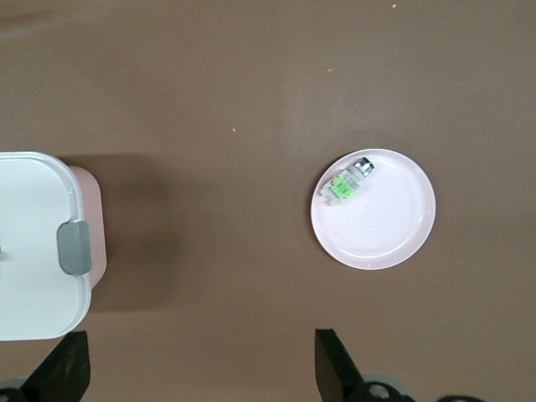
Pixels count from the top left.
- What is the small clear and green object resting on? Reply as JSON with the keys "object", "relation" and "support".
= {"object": "small clear and green object", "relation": "on", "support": "plate"}
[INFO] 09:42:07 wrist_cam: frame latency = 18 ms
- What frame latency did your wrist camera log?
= 18 ms
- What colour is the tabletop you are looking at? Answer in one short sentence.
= The tabletop is brown.
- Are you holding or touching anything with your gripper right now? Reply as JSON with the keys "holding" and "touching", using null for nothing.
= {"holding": null, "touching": null}
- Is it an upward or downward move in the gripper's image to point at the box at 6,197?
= up
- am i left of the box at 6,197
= No.
